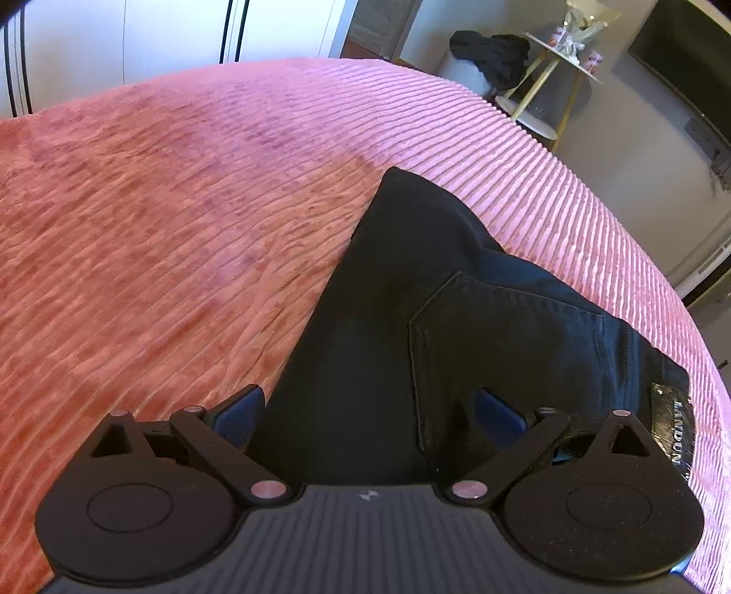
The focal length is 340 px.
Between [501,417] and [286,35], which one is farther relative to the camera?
[286,35]

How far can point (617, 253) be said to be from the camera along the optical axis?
41.4 cm

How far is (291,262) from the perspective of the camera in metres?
0.240

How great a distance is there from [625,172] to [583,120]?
37.8 cm

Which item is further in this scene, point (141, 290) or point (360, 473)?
point (141, 290)

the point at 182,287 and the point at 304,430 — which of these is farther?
the point at 182,287

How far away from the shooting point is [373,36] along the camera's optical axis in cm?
230.3

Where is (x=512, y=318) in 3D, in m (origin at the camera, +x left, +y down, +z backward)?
(-0.094, 0.002, -0.218)

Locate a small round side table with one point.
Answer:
(557, 68)

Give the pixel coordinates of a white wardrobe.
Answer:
[136, 36]

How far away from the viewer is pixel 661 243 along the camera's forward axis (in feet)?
4.320

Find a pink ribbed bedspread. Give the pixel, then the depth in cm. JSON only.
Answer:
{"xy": [160, 228], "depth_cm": 21.8}

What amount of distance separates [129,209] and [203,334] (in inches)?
5.36

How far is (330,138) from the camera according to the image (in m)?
0.342

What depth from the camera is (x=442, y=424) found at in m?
0.173

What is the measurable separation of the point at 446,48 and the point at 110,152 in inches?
103.23

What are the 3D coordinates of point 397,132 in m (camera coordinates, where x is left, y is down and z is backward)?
(-0.032, -0.229, -0.390)

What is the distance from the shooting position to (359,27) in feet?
7.699

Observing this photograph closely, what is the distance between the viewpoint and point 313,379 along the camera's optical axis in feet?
0.559

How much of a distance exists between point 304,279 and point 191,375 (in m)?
0.100
